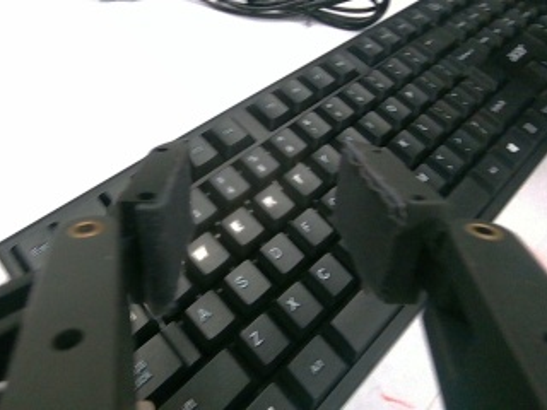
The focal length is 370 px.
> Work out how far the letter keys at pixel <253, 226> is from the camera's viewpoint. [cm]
15 centimeters
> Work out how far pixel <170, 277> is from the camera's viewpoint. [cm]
8 centimeters
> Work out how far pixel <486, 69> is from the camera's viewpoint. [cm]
24 centimeters
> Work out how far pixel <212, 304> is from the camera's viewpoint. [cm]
13 centimeters
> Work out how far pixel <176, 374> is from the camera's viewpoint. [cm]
12 centimeters
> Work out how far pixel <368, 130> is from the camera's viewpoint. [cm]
20 centimeters
